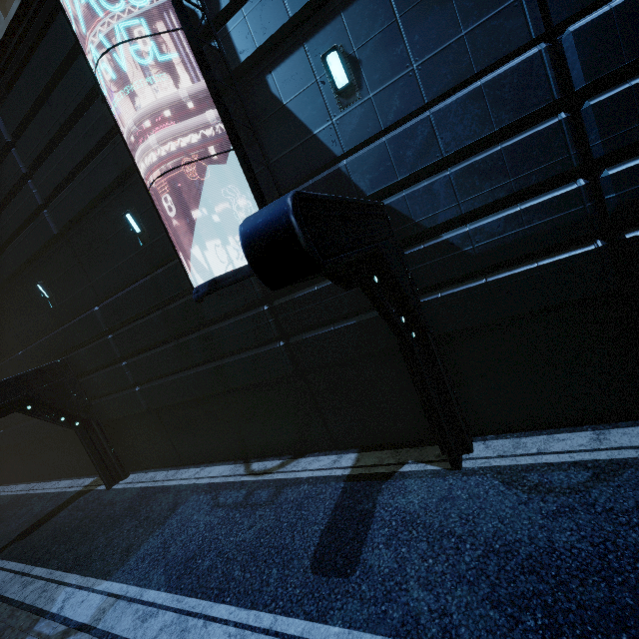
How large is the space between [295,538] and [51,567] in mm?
7131

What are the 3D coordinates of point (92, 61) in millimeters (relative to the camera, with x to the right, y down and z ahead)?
(-4793, -5446, 6742)

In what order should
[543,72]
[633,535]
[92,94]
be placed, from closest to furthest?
[633,535], [543,72], [92,94]

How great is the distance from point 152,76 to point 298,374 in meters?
7.22

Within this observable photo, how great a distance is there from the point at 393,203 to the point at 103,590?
9502 millimetres

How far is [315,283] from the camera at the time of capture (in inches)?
271

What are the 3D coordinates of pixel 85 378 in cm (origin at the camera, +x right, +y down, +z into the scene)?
(-831, 211, 1134)

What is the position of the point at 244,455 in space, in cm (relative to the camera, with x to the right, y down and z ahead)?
(-223, 403, 944)

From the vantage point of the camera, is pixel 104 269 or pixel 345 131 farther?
pixel 104 269

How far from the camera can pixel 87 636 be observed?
551cm

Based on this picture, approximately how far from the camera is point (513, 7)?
4438 millimetres

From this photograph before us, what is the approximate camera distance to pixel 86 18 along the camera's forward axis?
22.9 feet

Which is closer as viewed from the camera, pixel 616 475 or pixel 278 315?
pixel 616 475

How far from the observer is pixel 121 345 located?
991cm

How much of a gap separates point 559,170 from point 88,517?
1457cm

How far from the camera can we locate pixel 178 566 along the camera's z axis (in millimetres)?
6297

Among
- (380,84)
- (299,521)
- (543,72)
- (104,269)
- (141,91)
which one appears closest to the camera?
(543,72)

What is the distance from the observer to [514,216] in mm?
4949

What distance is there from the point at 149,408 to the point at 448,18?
1200 cm

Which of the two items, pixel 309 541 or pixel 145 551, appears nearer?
pixel 309 541

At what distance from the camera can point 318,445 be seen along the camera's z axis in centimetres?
818

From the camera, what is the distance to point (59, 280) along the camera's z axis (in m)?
10.6

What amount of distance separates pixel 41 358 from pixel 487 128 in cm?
1561
